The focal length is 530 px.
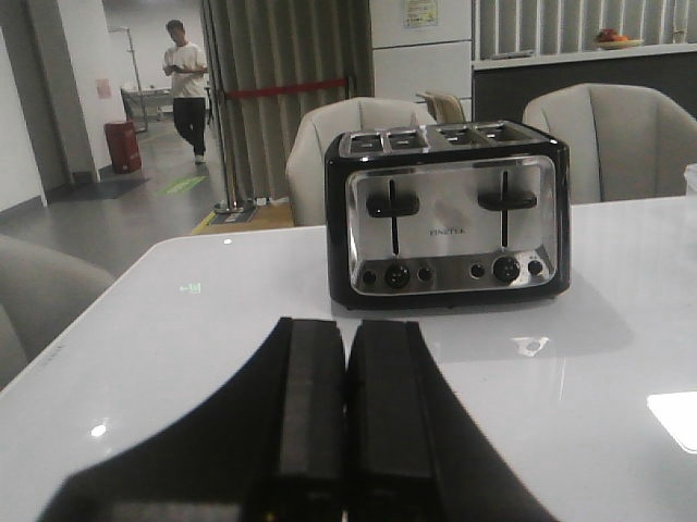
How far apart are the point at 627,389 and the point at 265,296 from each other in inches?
16.10

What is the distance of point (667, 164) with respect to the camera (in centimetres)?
135.1

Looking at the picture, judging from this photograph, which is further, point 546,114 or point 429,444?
point 546,114

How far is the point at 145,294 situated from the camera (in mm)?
706

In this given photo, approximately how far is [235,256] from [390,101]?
36.26 inches

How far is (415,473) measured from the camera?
72mm

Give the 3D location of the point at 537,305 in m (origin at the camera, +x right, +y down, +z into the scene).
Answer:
(0.207, 0.075, 0.591)

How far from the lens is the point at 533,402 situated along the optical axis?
0.427 meters

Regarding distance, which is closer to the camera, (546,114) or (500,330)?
(500,330)

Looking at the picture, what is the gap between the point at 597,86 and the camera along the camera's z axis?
1.424 metres

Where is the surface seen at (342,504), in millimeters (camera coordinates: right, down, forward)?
(-1, 36, 72)

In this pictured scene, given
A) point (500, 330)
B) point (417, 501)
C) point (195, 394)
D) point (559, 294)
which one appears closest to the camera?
point (417, 501)

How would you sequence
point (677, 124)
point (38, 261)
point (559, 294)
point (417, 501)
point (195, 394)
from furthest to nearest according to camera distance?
point (677, 124) > point (38, 261) > point (559, 294) > point (195, 394) > point (417, 501)

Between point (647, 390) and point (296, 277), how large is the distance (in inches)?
16.93

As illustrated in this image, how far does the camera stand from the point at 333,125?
1573 millimetres

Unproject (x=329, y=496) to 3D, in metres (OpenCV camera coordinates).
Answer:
(-0.003, 0.035, 0.072)

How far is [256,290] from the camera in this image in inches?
27.24

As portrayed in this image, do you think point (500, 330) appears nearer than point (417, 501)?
No

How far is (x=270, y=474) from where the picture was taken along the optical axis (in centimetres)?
7.1

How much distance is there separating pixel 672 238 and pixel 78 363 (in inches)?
30.13

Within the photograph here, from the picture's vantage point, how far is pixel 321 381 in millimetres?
96

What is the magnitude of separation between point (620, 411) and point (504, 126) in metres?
0.394

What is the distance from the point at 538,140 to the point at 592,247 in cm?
26.1
